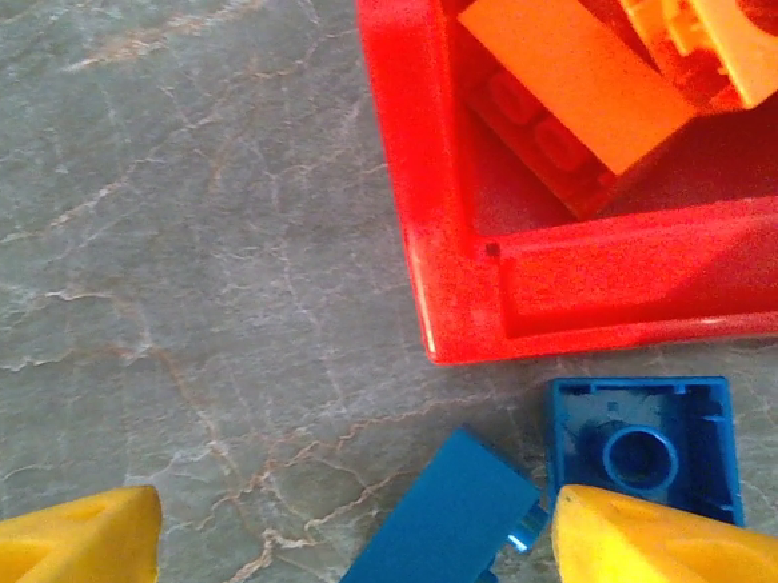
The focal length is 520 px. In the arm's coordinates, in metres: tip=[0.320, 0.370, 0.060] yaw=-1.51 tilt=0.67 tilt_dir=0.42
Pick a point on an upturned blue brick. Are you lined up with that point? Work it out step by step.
Upturned blue brick: at (645, 447)
Where the gripper would land, going straight down: (400, 481)
Error right in the image: about 0.053 m
Error up in the image: about 0.011 m
Image right, in the arm's axes = (cos(yaw), sin(yaw)) = (cos(-1.51), sin(-1.51)) = (0.061, -0.998)
Image up, in the arm's axes = (-sin(yaw), cos(yaw)) = (0.998, 0.061)
Move = error right * image right + error up * image up = 0.053 * (0.061, -0.998) + 0.011 * (0.998, 0.061) = (0.014, -0.052) m
Goal = tip + move = (0.320, 0.370) + (0.014, -0.052) = (0.334, 0.318) m
Length of the move = sqrt(0.014^2 + (-0.052)^2) = 0.054 m
Lined up (within 0.02 m)? 0.054 >= 0.02, so no
